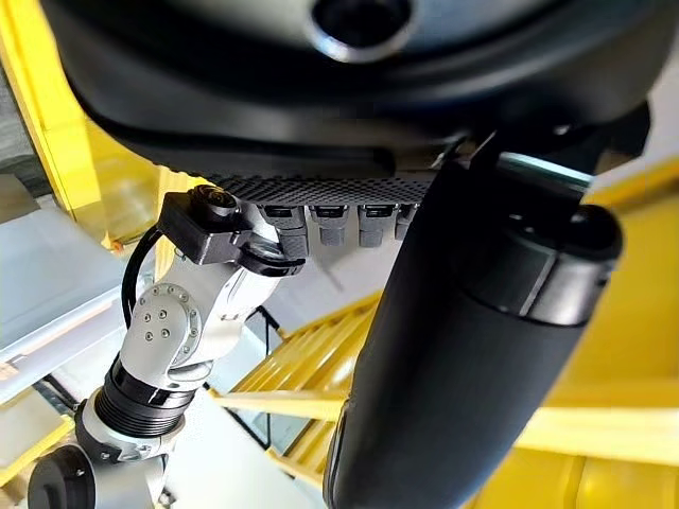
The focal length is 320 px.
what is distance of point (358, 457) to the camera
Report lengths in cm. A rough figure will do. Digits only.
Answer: 8
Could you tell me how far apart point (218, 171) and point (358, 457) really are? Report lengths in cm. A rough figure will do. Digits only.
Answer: 7
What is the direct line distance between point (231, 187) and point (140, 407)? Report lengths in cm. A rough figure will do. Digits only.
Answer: 23
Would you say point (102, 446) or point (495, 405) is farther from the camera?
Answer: point (102, 446)
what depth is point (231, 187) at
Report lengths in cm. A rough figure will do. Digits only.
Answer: 9
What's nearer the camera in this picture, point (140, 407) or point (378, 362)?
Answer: point (378, 362)
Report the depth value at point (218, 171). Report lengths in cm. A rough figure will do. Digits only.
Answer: 7
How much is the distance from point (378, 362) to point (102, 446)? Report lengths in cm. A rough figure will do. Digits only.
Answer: 28
